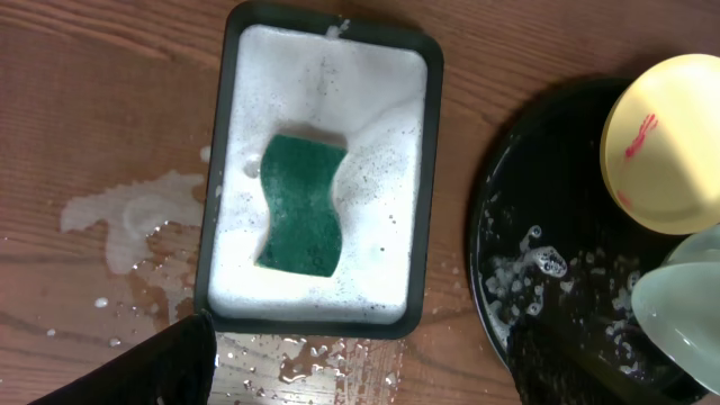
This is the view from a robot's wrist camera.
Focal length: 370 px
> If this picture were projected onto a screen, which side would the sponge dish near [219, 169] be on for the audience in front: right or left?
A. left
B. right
A.
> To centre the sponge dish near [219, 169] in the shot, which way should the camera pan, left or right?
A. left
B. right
A.
